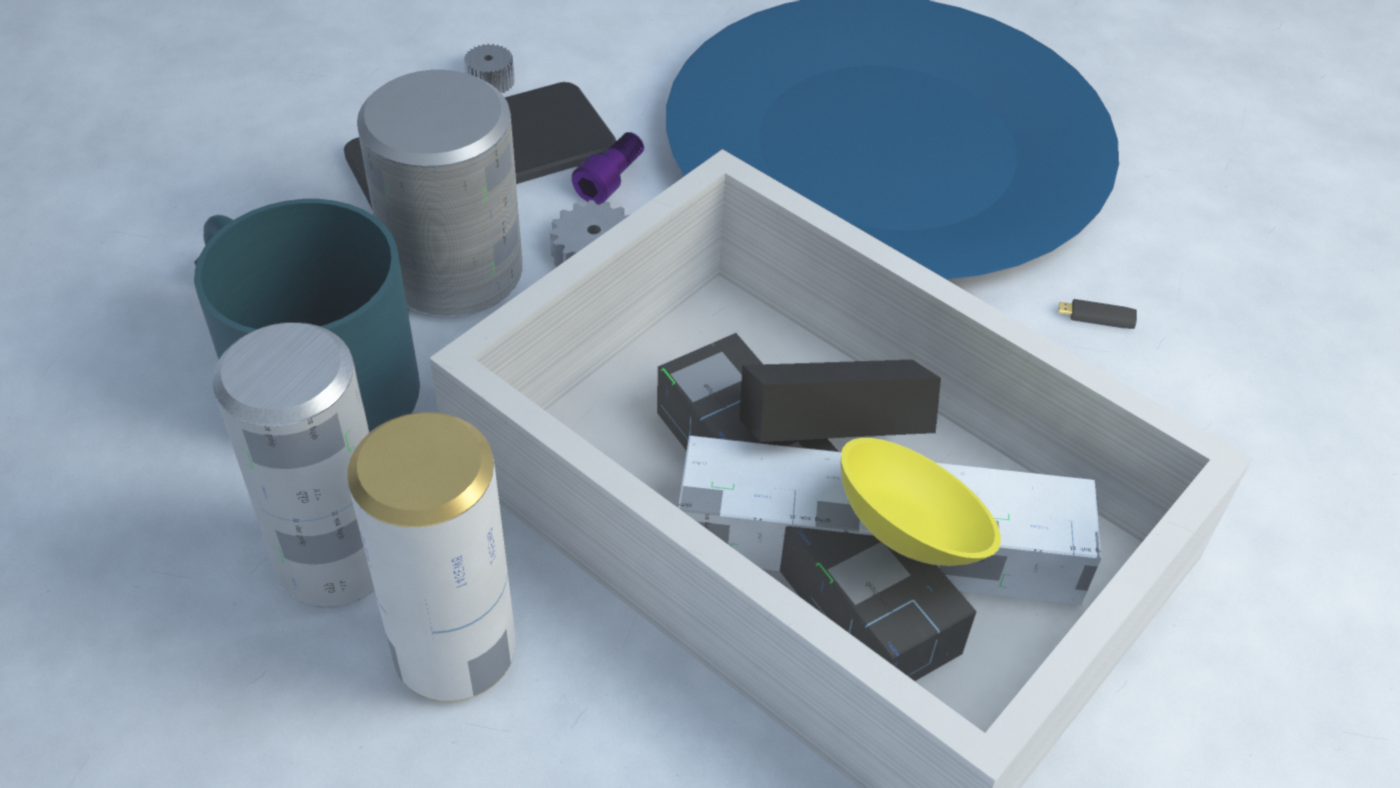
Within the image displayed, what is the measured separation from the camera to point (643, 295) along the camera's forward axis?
0.72 m

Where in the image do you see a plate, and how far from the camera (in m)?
[905, 126], 0.862 m

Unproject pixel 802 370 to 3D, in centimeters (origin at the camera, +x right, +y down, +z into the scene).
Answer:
(4.7, -1.1, 64.6)

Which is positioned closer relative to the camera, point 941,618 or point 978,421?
point 941,618

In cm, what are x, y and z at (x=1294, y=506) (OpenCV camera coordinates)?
(28.8, 5.4, 68.5)

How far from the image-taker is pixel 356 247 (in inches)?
27.20

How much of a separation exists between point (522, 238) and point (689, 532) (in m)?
0.28

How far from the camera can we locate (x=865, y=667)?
0.53 m

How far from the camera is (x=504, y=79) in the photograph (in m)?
0.87

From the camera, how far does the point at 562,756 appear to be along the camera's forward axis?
0.59 m

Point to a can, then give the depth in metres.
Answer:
(445, 188), 0.679 metres

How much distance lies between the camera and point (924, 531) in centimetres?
60.6

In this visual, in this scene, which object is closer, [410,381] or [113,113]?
[410,381]

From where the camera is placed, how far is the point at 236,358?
1.790 feet

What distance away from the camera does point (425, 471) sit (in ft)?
1.68

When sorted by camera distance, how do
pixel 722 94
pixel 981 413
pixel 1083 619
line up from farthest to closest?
1. pixel 722 94
2. pixel 981 413
3. pixel 1083 619

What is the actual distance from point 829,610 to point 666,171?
12.74 inches

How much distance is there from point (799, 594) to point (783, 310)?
0.582 ft

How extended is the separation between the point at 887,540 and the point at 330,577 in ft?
0.78
